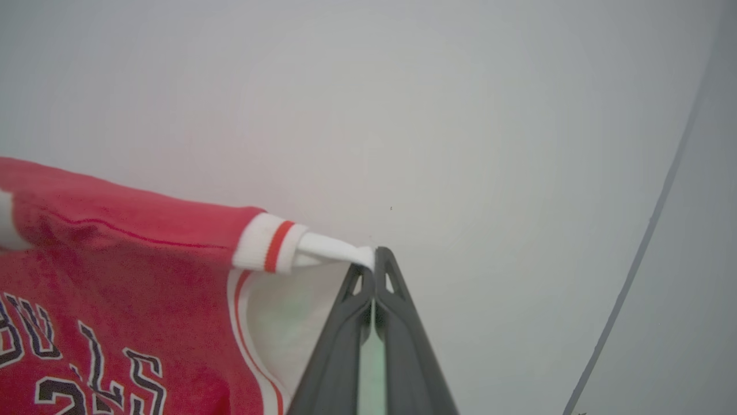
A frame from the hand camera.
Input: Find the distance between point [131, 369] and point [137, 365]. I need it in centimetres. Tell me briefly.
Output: The distance from point [131, 369] to point [137, 365] is 0.6 cm.
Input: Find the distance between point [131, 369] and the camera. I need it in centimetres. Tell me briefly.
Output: From the viewpoint of this photo, point [131, 369] is 20.0 cm away.
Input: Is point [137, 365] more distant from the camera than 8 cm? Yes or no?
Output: Yes
